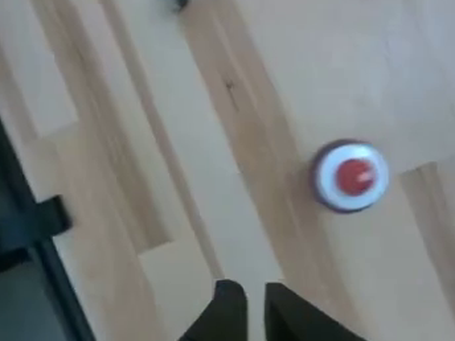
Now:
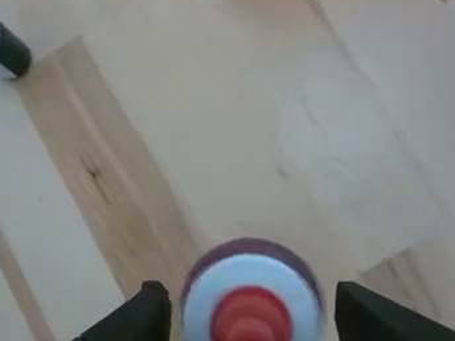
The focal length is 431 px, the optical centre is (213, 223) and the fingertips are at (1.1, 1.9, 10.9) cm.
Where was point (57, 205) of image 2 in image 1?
[201, 107]
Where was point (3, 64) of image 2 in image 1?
[177, 0]
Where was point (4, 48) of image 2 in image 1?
out of view
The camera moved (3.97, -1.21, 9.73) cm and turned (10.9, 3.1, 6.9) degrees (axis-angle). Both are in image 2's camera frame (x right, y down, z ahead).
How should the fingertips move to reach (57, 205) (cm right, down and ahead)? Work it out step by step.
Same point in image 1: (201, 107)
Lens distortion: small
With the camera's turn undone = (201, 107) rotated by (-10.9, -3.1, -6.9) degrees = (170, 195)
Shift in x = 170 − 57 = 113 px
Pixels from centre = 170 − 213 = -43 px
Depth = (focal length × move right − pixels from centre × move ahead) / shift = (431 × 3.97 − (-43) × 9.73) / 113 = (1711.07 − (-418.39)) / 113 = 2129.46 / 113 = 18.8 cm
Right of the camera = (x − centre x) × depth / focal length = (57 − 213) × 18.8 / 431 = -6.8 cm
Down from the camera = (y − centre y) × depth / focal length = (205 − 223) × 18.8 / 431 = -0.8 cm
Offset = (right, down, depth) − fingertips = (-6.8, -0.8, 18.8) − (1.1, 1.9, 10.9) = (-7.9, -2.7, 7.9) cm
Is that point where the fingertips would close? no
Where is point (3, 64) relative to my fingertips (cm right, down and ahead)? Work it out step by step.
Same point in image 1: (177, 0)
Lens distortion: small
With the camera's turn undone = (177, 0) rotated by (-10.9, -3.1, -6.9) degrees = (137, 101)
Shift in x = 137 − 3 = 134 px
Pixels from centre = 137 − 213 = -76 px
Depth = (focal length × move right − pixels from centre × move ahead) / shift = (431 × 3.97 − (-76) × 9.73) / 134 = (1711.07 − (-739.48)) / 134 = 2450.55 / 134 = 18.3 cm
Right of the camera ≈ -9.0 cm
Down from the camera ≈ -6.9 cm
Offset = (right, down, depth) − fingertips = (-9.0, -6.9, 18.3) − (1.1, 1.9, 10.9) = (-10.1, -8.8, 7.4) cm
Is that point where the fingertips would close? no
